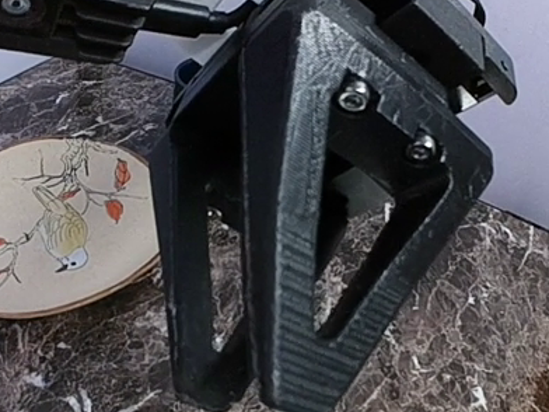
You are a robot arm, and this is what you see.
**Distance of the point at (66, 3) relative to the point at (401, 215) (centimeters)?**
9.3 cm.

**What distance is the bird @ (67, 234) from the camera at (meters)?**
0.342 m.

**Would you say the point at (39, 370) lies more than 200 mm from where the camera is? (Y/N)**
Y.

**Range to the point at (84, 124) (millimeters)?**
480 mm.

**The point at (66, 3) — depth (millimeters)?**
98 mm.

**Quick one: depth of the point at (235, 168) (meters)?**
0.144 m.

